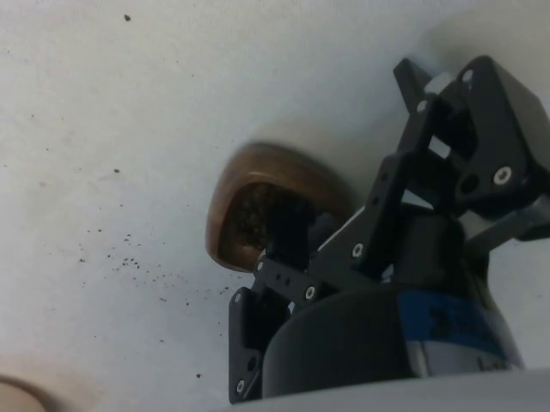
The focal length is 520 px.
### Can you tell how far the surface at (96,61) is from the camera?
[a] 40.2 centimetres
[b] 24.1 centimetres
[b] 24.1 centimetres

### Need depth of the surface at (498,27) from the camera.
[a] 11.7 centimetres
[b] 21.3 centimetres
[b] 21.3 centimetres

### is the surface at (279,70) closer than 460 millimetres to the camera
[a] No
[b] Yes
[b] Yes

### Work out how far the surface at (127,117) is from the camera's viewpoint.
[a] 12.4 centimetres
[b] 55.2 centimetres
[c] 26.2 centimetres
[c] 26.2 centimetres

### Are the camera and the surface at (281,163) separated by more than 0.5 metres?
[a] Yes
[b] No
[b] No

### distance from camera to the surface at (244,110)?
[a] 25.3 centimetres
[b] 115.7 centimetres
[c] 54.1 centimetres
[a] 25.3 centimetres

